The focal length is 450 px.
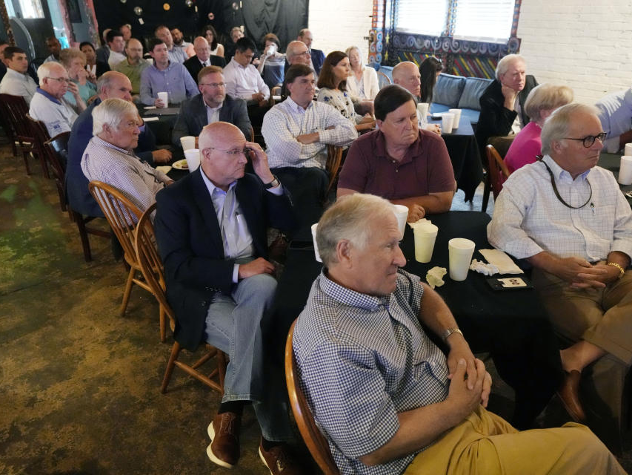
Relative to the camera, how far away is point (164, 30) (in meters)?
7.27

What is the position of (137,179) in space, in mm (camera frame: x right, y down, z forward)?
(-932, -300, 2397)

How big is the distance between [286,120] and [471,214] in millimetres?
1692

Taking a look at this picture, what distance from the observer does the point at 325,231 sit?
121cm

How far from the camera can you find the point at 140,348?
2521mm

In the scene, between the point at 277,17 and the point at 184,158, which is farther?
the point at 277,17

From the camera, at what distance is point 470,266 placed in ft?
5.32

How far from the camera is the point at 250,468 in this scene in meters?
1.82

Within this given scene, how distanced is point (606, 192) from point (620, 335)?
0.65 meters

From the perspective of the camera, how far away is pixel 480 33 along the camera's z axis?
6.51 meters

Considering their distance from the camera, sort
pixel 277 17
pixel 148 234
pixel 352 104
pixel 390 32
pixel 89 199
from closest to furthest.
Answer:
pixel 148 234, pixel 89 199, pixel 352 104, pixel 390 32, pixel 277 17

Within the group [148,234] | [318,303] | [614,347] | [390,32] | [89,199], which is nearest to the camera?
[318,303]

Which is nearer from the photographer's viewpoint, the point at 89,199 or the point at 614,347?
the point at 614,347

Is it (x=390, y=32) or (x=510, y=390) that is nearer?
(x=510, y=390)

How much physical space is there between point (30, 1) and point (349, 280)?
1123cm

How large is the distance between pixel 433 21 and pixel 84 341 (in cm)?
692

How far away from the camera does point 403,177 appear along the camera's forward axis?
2299 millimetres

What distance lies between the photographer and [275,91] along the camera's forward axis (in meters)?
5.79

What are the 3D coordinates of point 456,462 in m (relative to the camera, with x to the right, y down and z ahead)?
(0.36, 0.57, 1.14)

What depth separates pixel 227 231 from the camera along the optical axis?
208cm

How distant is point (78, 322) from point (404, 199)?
2050mm

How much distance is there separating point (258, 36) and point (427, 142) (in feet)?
29.4

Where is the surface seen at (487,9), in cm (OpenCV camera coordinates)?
(242, -321, 632)
